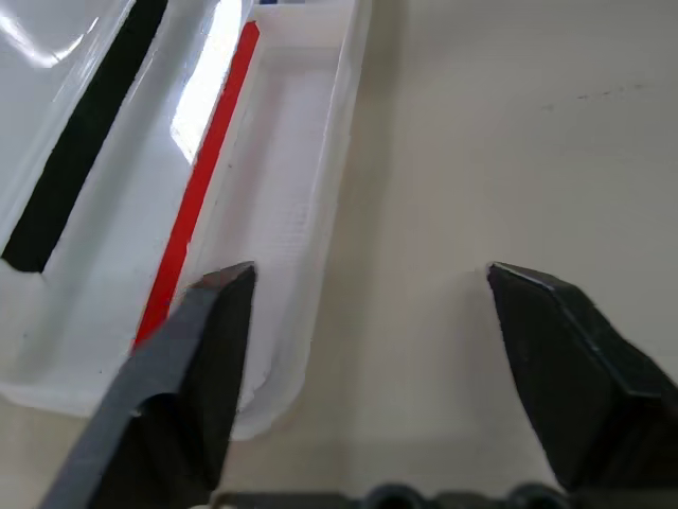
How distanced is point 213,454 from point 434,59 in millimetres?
141

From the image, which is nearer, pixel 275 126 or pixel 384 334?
pixel 384 334

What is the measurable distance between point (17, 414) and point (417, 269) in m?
0.110

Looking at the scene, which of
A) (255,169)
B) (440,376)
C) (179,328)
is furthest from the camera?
(255,169)

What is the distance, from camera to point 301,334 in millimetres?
105

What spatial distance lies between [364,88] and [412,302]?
0.081m

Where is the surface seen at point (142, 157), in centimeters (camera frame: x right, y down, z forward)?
(-6.4, -3.3, 13.6)

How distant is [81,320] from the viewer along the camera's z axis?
113 mm

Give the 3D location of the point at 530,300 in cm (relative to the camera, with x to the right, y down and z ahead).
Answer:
(3.8, 0.9, 8.4)

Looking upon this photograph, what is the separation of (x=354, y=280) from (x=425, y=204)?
0.031 metres

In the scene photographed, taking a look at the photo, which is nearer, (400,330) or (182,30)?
(400,330)

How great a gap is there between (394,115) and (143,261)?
9.1cm

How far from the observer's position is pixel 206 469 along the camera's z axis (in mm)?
68

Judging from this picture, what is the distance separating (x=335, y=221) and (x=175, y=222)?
0.046m

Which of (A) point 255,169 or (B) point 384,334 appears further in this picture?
(A) point 255,169

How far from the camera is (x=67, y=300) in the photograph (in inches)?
4.56

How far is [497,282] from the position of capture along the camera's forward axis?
0.102 meters

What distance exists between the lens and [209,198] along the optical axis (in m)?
0.128

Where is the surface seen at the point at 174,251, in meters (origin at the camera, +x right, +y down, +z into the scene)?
(-0.046, -0.001, 0.117)

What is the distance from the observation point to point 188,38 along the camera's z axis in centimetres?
15.6

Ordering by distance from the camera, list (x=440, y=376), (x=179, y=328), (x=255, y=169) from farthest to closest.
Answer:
1. (x=255, y=169)
2. (x=440, y=376)
3. (x=179, y=328)

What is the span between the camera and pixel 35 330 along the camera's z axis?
0.113 m

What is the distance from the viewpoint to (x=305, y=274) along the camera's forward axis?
0.111 meters
